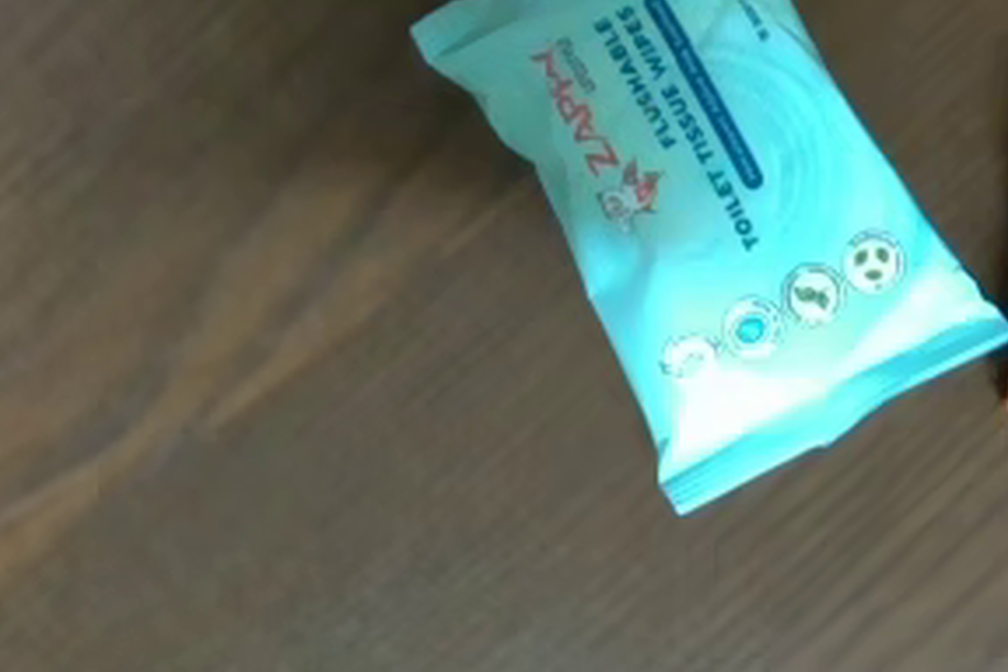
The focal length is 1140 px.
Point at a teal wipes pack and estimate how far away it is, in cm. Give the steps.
Pixel: (792, 306)
Edges: (579, 256), (846, 103)
Span in the image = √((846 − 579)² + (256 − 103)²) = 308 px
True span ≈ 6.8 cm
Depth = focal length × true span ÷ span in the image = 1140 × 6.8 ÷ 308 = 25.2 cm
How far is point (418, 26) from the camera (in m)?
0.265
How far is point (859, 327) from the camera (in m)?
0.252
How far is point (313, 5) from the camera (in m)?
0.290
